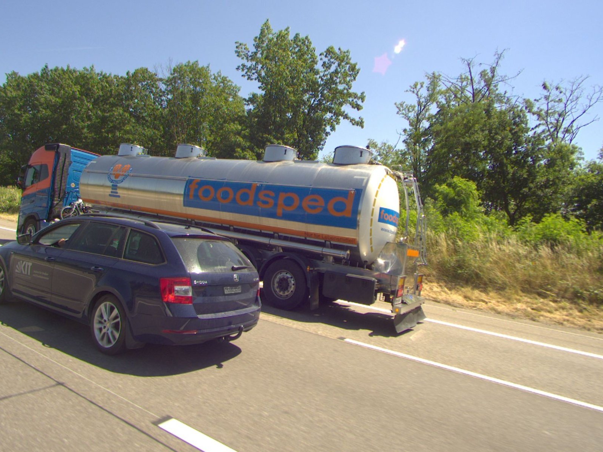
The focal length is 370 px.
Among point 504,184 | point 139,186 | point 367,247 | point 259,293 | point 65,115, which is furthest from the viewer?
point 65,115

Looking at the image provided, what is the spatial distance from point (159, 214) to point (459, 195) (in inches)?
613

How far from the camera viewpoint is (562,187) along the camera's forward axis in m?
24.0

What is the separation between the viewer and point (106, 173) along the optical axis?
11489 mm

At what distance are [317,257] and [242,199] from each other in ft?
7.16

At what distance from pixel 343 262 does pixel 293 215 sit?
4.81 ft

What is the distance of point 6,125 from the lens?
158 ft

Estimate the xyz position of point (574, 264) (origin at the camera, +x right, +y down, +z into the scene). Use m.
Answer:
(9.52, 1.32, 13.50)

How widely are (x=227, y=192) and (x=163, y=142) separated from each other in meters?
36.5

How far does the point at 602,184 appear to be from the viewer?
72.3 feet

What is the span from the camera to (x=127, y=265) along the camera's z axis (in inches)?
152

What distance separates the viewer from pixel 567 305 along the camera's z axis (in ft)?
40.0

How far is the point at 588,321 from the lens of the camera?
1131 cm

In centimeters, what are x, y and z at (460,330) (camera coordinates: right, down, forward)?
(349, 223, 834)

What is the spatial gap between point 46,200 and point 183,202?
648 centimetres

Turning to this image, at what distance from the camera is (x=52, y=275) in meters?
4.42

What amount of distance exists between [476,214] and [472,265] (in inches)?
288

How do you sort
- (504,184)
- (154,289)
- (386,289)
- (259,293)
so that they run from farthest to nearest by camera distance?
(504,184) > (386,289) > (154,289) > (259,293)

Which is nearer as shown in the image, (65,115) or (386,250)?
(386,250)

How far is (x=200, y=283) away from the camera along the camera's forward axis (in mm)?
3401

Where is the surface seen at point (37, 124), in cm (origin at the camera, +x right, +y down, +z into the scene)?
(-3195, -1187, 4365)

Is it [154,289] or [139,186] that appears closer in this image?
[154,289]

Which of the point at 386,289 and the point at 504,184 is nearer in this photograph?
the point at 386,289
